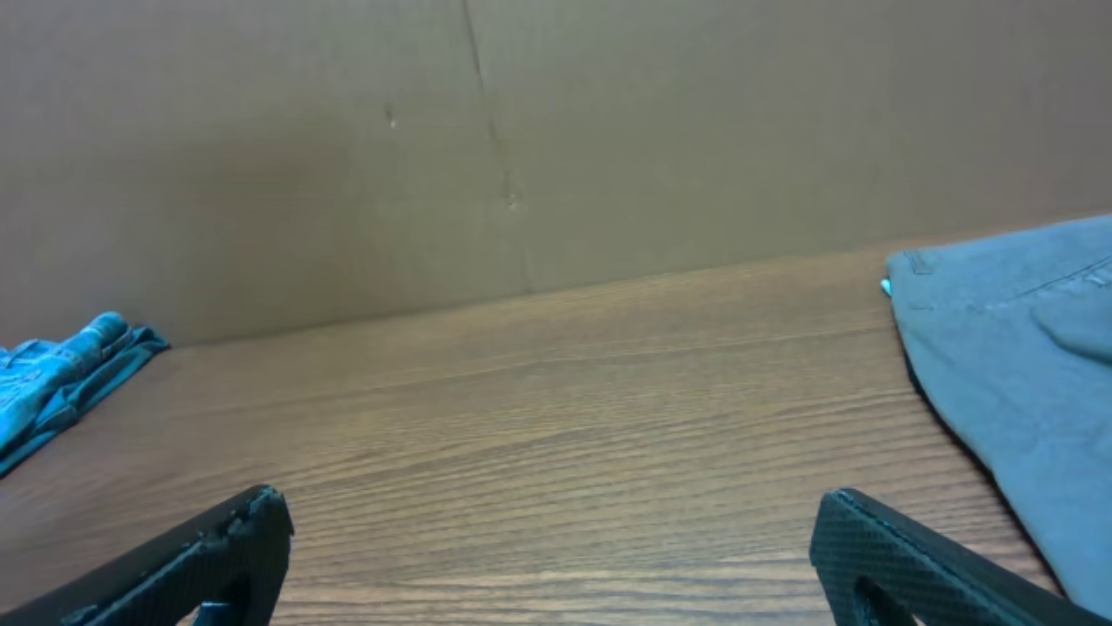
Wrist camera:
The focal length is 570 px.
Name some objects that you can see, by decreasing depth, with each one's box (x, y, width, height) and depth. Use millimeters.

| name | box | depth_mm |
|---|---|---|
| blue-gray cloth | [0, 313, 169, 165] | 571 |
| blue-gray cloth | [888, 217, 224, 400] | 363 |

